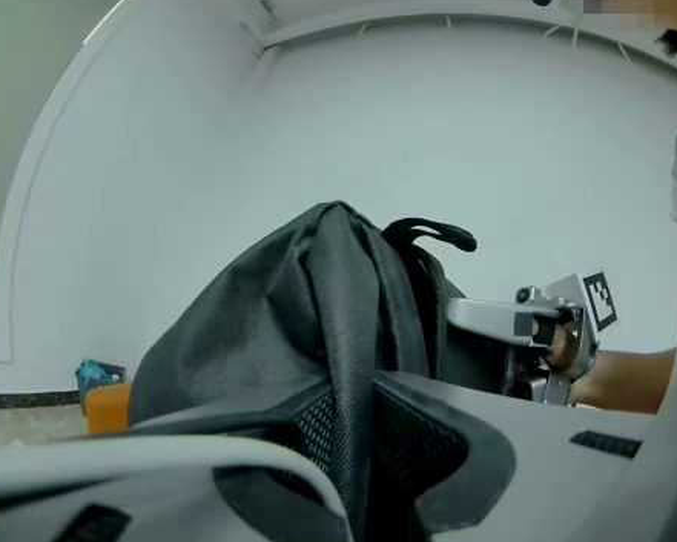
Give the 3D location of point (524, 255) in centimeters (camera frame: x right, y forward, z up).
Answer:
(73.5, 76.2, 5.5)

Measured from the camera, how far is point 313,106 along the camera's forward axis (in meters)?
1.13

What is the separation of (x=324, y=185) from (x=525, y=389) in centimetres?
104.2

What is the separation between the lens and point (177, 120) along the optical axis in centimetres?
102.9

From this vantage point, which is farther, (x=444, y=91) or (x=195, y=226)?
(x=195, y=226)

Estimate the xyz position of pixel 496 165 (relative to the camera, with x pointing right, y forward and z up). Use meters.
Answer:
(0.684, 0.821, 0.458)

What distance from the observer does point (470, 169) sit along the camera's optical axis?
0.85 metres

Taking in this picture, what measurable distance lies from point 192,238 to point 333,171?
0.97m

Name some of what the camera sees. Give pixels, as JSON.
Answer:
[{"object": "backpack", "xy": [295, 321]}]

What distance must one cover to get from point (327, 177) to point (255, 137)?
591 mm

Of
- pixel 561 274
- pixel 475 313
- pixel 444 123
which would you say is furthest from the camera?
pixel 444 123

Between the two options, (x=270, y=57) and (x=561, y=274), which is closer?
(x=561, y=274)

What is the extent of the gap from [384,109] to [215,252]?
1163mm

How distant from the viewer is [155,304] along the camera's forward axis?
1.18 meters

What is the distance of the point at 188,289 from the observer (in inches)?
52.21

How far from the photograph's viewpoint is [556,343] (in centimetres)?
15.6

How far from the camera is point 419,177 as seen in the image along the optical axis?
91.2 cm

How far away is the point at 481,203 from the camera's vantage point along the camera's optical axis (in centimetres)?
82.7
